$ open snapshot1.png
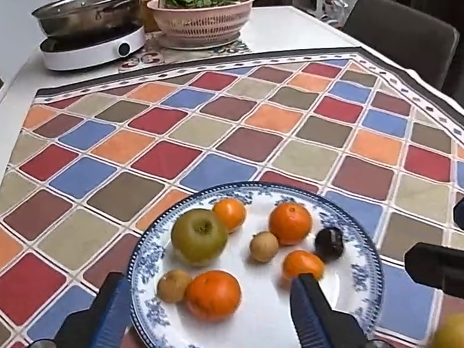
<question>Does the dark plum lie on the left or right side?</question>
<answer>right</answer>
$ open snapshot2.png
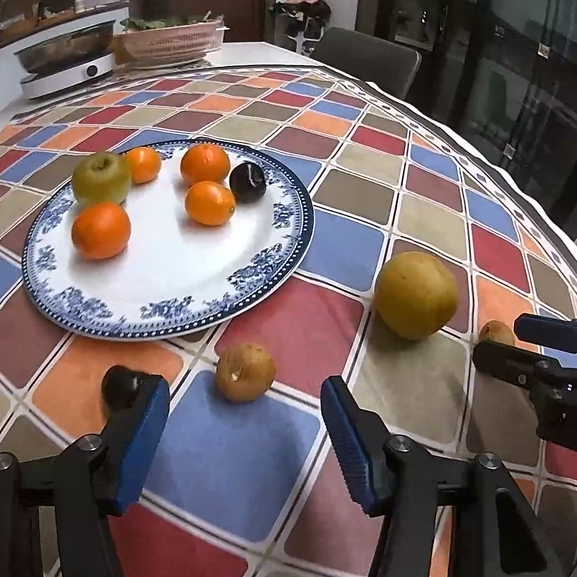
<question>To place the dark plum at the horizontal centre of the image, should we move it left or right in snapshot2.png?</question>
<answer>right</answer>
